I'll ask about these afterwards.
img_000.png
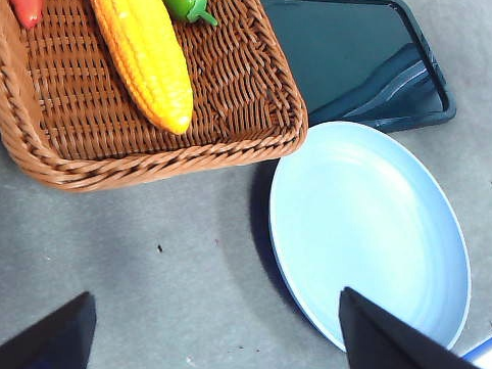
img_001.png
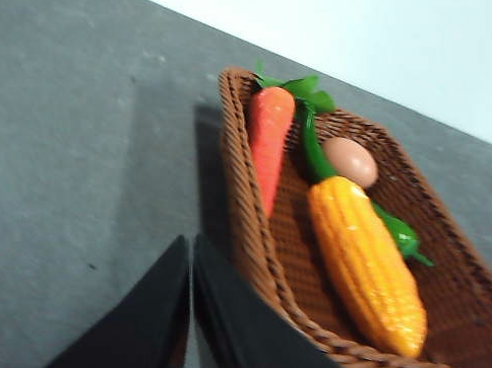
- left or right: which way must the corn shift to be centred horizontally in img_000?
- right
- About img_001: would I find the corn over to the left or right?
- right
